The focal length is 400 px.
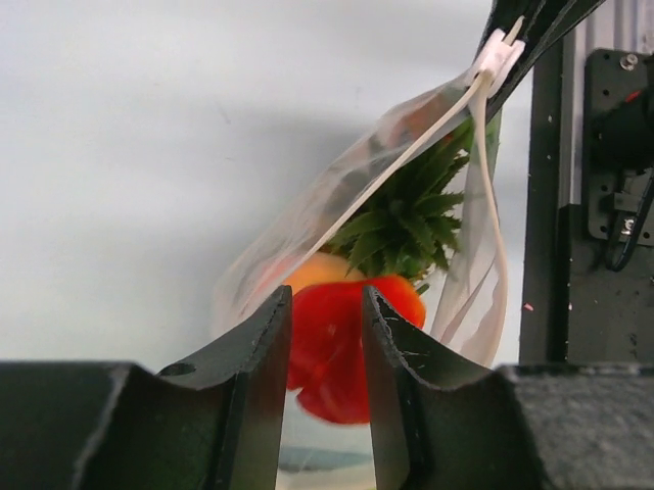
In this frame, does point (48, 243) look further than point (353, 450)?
Yes

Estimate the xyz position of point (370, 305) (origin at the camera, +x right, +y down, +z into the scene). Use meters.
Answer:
(0.013, 0.019, 0.124)

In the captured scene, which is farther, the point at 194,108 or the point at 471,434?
the point at 194,108

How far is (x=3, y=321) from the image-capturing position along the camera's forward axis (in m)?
0.35

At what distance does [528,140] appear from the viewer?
39.3 cm

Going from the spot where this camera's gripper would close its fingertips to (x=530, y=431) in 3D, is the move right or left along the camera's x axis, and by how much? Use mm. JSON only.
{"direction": "right", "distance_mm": 19}

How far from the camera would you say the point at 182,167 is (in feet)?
1.23

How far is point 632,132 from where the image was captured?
0.34 m

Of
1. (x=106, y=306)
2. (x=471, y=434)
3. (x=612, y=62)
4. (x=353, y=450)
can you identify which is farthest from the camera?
(x=612, y=62)

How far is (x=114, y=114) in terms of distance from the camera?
385 mm

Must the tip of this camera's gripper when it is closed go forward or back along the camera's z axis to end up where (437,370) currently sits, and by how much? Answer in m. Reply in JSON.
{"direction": "back", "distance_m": 0.077}

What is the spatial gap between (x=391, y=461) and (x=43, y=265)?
0.39 metres

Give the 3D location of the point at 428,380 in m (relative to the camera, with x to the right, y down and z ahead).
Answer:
(0.016, 0.023, 0.066)

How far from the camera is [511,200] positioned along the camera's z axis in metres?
0.37

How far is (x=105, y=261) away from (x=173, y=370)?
1.088 ft

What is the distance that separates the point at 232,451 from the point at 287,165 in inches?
13.14

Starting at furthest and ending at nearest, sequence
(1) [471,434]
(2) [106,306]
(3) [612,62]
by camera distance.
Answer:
(3) [612,62] > (2) [106,306] > (1) [471,434]

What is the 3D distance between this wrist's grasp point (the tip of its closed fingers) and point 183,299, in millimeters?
242

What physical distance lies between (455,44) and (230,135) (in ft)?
0.81

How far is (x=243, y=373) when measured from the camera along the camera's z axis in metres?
0.07

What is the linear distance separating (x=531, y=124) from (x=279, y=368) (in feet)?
1.30

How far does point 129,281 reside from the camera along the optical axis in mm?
354

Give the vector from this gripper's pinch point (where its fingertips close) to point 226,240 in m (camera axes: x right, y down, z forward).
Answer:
(-0.093, -0.021, 0.213)

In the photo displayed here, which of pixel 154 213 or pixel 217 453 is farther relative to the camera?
pixel 154 213

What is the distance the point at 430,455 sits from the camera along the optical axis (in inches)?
2.37

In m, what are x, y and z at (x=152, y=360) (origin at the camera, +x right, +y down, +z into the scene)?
(-0.154, 0.101, 0.341)

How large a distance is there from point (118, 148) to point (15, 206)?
4.19 inches
